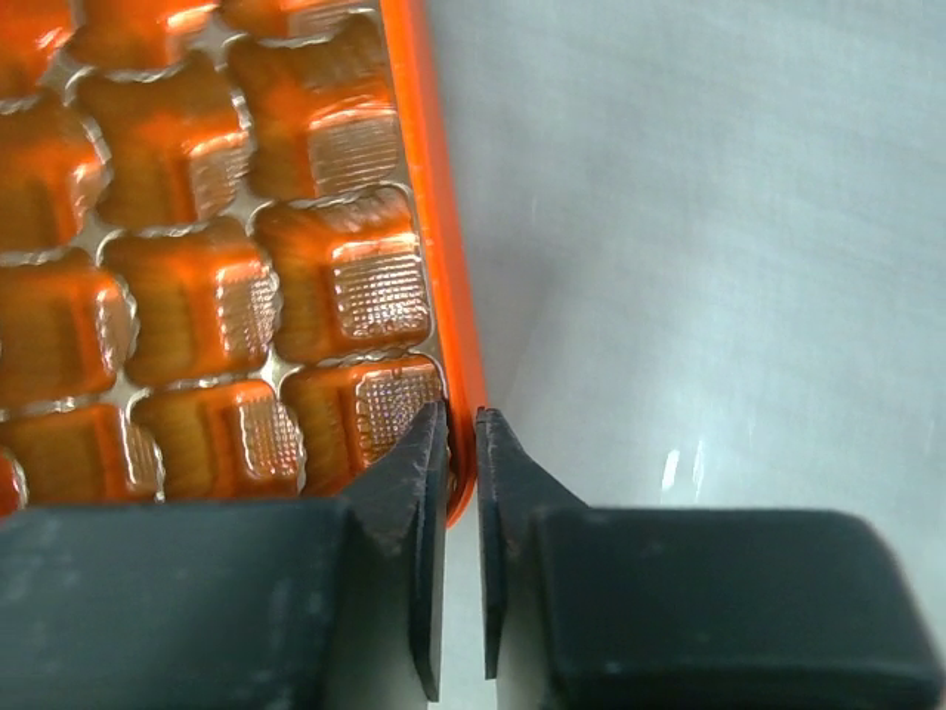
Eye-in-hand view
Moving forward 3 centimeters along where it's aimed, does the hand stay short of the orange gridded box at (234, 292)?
Yes
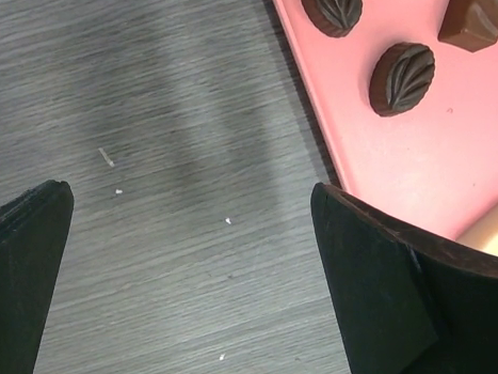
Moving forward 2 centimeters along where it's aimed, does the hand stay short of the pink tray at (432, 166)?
Yes
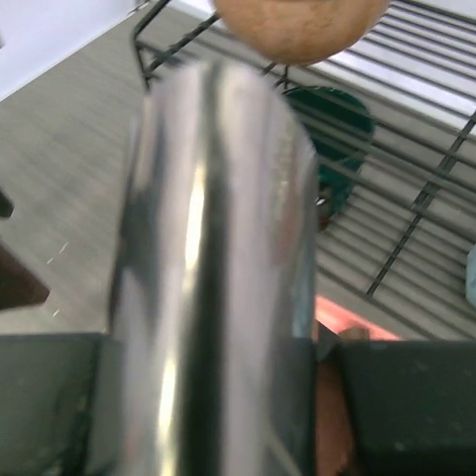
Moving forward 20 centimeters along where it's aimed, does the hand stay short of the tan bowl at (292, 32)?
No
